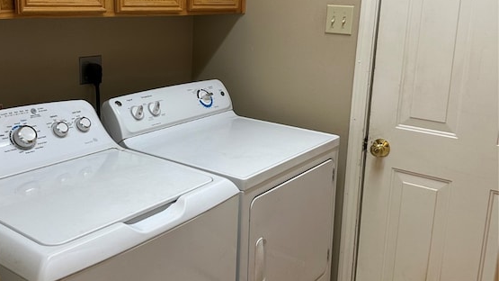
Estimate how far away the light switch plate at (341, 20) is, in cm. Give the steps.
Endpoints: (339, 5), (339, 35)
Physical size ~ 12.2 cm
Size in the image = 35 - 5 = 30 px
Focal length ~ 540 px
Depth = focal length * physical size / size in the image = 540 * 12.2 / 30 = 219.6 cm
